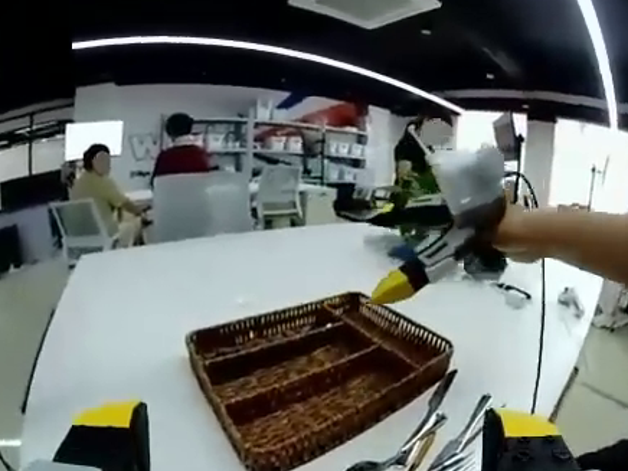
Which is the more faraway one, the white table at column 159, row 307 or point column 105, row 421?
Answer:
the white table at column 159, row 307
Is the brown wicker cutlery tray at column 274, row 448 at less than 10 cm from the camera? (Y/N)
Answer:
N
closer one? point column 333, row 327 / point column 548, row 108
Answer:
point column 333, row 327
